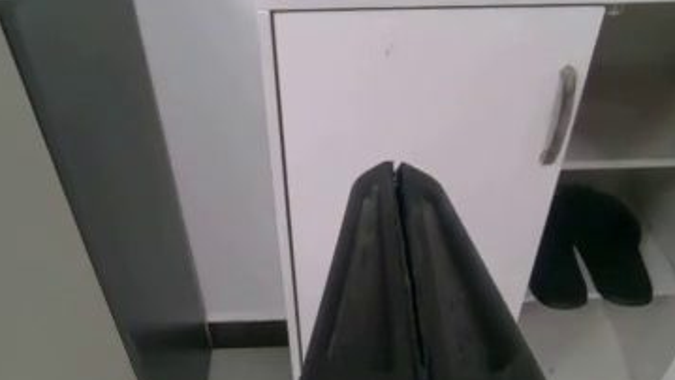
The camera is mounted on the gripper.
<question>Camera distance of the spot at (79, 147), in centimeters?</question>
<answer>51.7</answer>
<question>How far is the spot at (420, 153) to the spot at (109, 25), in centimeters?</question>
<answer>33.2</answer>
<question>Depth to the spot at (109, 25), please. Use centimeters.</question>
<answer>59.8</answer>
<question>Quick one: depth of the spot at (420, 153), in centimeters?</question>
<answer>48.9</answer>
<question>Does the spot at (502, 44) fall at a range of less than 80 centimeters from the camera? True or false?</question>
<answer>True.</answer>
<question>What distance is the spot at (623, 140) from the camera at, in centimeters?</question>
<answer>61.0</answer>
